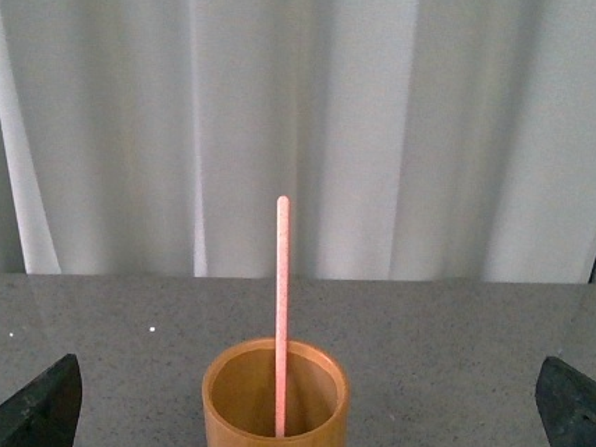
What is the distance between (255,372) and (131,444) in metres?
0.157

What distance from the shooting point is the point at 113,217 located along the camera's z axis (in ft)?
2.058

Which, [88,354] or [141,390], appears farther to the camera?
[88,354]

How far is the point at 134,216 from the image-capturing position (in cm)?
64.4

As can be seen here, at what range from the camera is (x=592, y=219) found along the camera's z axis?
62.9 centimetres

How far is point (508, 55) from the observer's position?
0.554 metres

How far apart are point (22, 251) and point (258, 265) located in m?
0.276

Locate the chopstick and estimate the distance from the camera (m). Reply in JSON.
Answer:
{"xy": [281, 309], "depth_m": 0.338}

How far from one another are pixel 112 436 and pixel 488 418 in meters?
0.312

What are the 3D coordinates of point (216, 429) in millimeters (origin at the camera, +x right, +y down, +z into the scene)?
(-44, 111, 290)

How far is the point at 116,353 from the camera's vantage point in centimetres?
52.0

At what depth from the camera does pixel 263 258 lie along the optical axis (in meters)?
0.641

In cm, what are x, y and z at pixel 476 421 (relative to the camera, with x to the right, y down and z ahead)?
(14.8, 16.5, 46.6)

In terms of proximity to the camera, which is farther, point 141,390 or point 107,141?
point 107,141

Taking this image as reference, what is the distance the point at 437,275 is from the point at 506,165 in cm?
14.7

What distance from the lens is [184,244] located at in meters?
0.658

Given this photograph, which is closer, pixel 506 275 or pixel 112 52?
pixel 112 52

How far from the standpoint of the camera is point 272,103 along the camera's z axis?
55.4cm
